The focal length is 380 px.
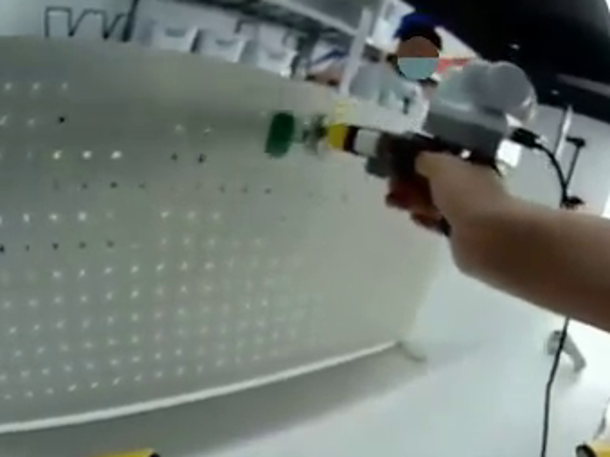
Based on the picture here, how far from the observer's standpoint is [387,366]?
0.57 metres

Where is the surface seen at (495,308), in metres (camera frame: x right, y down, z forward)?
(0.507, 0.208, 0.914)

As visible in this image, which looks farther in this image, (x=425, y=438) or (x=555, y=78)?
(x=555, y=78)

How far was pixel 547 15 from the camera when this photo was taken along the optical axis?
107.19 inches

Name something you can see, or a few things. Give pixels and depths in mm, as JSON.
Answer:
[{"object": "table", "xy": [375, 429], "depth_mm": 427}]

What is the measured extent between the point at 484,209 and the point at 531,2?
3755 mm

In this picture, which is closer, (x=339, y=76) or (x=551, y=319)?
(x=551, y=319)

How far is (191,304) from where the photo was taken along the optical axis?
1.239 ft

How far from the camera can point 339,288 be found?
1.632 feet

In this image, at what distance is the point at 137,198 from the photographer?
31.0 cm

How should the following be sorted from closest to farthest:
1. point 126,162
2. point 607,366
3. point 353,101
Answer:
point 126,162 < point 353,101 < point 607,366

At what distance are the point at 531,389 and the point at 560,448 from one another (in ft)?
0.53

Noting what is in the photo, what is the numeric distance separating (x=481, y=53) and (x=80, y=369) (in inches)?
196.41

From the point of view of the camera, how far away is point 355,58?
252.3cm

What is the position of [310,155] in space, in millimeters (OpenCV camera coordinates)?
(4, -76, 396)

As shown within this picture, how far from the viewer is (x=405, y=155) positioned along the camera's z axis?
28.5 centimetres

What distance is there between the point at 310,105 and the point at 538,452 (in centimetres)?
54.6

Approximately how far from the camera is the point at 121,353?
345mm
